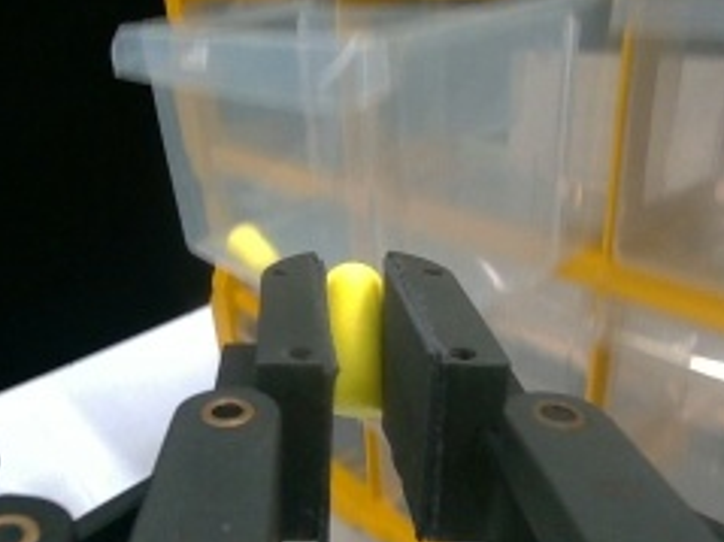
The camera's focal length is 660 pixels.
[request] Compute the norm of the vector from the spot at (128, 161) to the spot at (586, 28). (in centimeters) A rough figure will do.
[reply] About 125cm
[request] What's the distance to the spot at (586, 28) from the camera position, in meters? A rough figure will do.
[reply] About 0.18m
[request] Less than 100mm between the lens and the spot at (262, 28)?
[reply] Nope
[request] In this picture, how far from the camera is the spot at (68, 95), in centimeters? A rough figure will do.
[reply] About 118cm
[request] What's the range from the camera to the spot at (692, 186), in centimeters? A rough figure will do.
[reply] About 18cm
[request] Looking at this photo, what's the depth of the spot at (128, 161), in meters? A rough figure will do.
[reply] About 1.30m
